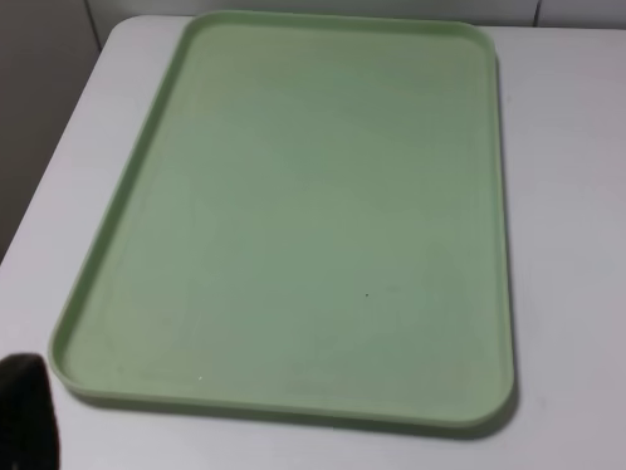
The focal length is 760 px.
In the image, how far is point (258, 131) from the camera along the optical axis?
58.5 centimetres

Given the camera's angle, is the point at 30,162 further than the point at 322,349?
Yes

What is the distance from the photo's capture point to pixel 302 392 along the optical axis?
43.8 centimetres

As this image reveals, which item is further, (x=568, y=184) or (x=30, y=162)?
(x=30, y=162)

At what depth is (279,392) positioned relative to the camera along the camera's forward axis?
1.437 ft

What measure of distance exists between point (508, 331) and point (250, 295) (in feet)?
0.524

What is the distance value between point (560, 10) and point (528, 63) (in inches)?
2.38

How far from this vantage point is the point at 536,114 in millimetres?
590

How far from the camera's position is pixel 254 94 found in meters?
0.614

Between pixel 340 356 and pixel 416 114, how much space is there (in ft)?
0.744

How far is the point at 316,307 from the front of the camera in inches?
18.73

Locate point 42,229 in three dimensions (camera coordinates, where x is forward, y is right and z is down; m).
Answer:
(0.530, -0.184, -0.004)

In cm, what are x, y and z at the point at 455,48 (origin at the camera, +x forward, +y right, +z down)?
(64.6, 12.2, -16.0)

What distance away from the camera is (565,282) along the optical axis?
48.5 centimetres

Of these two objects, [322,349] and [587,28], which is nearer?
[322,349]

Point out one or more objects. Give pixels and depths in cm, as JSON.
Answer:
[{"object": "tray", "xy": [307, 221], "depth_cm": 52.3}, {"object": "white tabletop", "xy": [610, 221], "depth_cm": 51.7}]

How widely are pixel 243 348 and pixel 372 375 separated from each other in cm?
7.9

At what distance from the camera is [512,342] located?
0.449m
